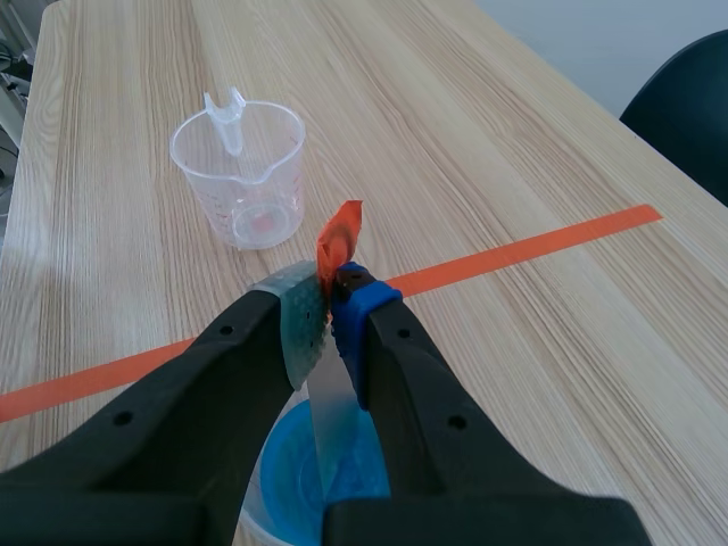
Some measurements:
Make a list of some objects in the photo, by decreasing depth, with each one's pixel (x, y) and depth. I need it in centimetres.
1. dark chair: [681, 112]; 48.5 cm
2. clear plastic measuring cup: [241, 160]; 37.4 cm
3. clear plastic piece: [226, 121]; 34.9 cm
4. orange tape strip: [41, 396]; 28.5 cm

